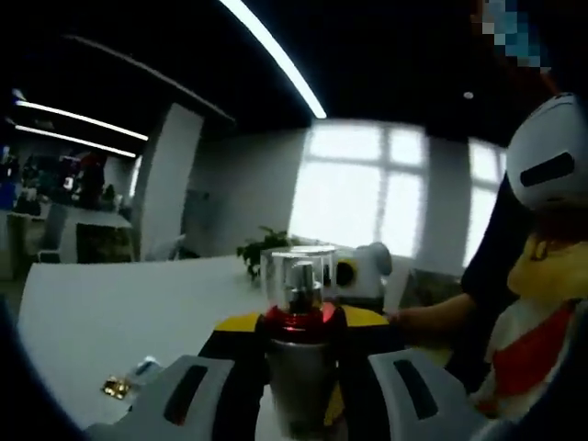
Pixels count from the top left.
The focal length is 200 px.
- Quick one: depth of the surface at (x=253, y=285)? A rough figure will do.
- around 1.1 m
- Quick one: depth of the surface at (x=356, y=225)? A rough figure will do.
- around 2.5 m
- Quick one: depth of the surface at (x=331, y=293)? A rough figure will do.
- around 0.2 m
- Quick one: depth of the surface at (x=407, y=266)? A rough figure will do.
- around 2.1 m
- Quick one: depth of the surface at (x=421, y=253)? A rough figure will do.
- around 2.1 m
